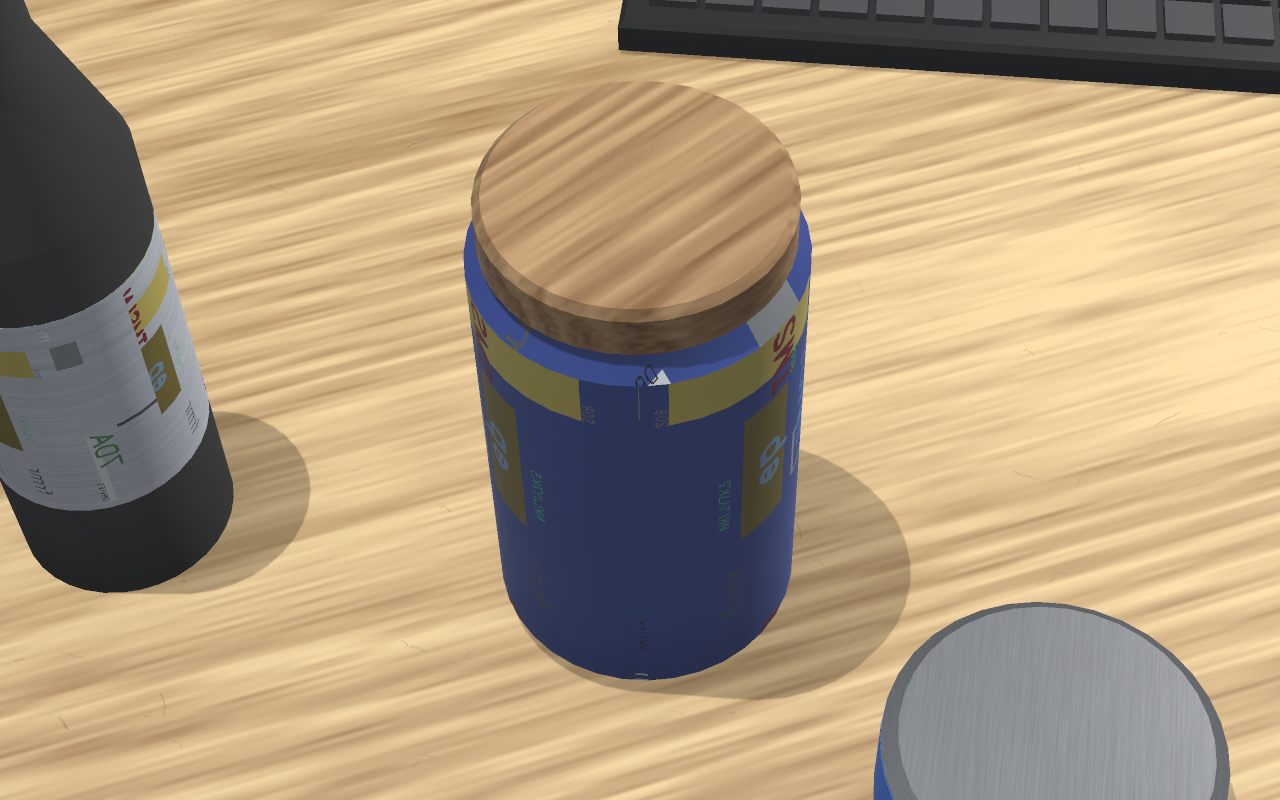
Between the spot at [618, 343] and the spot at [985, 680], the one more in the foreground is the spot at [618, 343].
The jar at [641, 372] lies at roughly 0.467 m from the camera.
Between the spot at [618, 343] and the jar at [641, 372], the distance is 0.010 m.
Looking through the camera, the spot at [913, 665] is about 0.536 m away.
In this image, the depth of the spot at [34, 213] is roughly 0.482 m.
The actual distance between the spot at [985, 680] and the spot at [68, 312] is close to 0.241 m.
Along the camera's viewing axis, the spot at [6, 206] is 0.479 m out.
